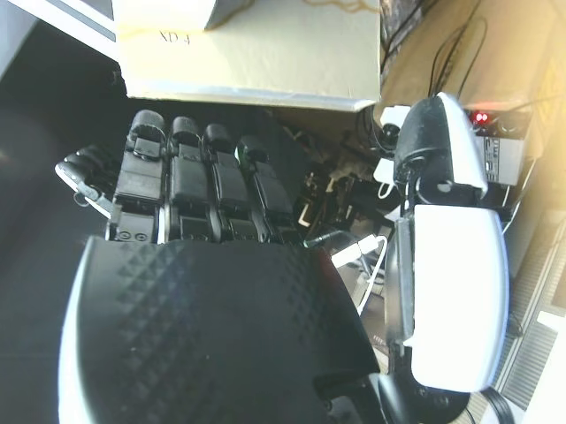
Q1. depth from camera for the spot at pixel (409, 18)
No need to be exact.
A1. about 29 inches

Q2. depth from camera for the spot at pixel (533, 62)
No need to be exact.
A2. about 19 inches

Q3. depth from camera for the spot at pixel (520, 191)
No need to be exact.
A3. about 24 inches

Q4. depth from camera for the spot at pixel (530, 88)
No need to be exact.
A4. about 18 inches

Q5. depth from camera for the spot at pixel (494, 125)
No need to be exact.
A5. about 20 inches

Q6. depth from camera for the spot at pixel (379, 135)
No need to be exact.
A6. about 27 inches

